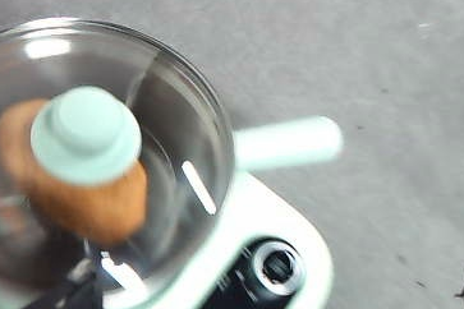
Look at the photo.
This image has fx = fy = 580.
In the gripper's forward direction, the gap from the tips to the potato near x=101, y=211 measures 14.8 centimeters.
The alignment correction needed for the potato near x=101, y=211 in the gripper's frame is 9.0 centimeters left and 5.8 centimeters down.
